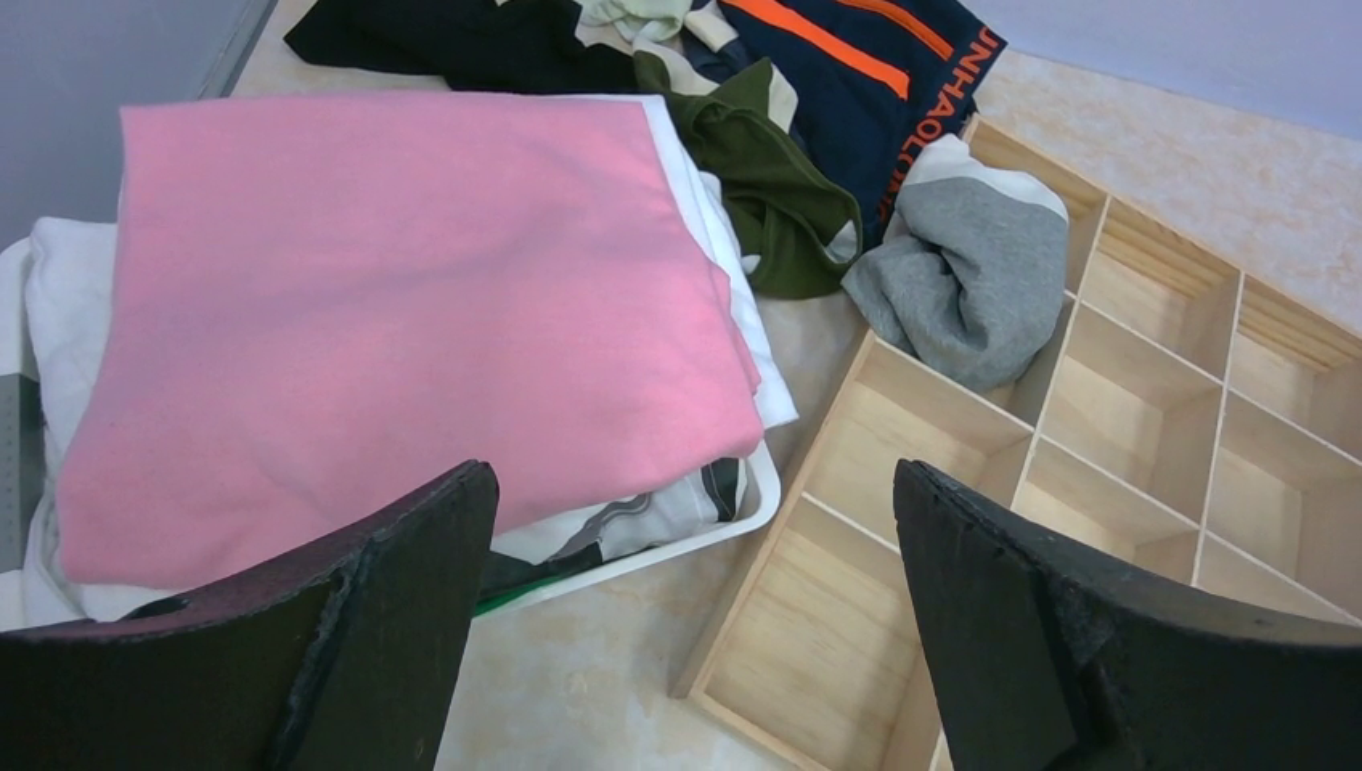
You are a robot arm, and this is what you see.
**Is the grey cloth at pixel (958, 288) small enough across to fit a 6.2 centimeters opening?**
Nope

